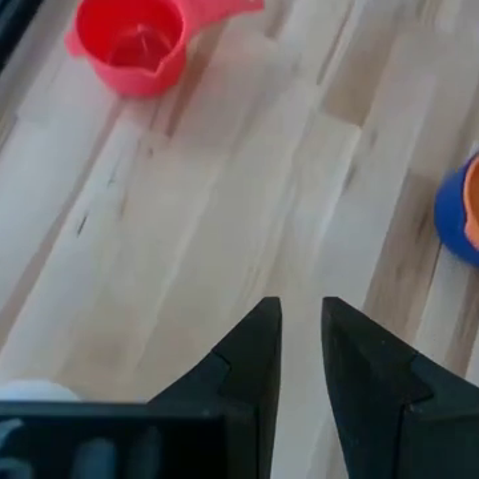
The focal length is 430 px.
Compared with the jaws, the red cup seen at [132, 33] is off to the left.
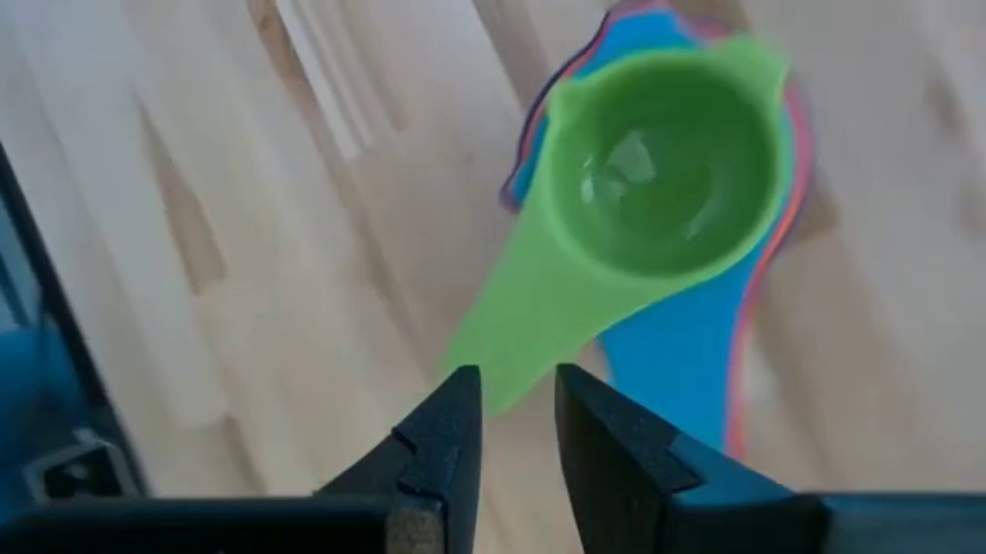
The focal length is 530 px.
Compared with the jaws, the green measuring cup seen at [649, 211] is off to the right.
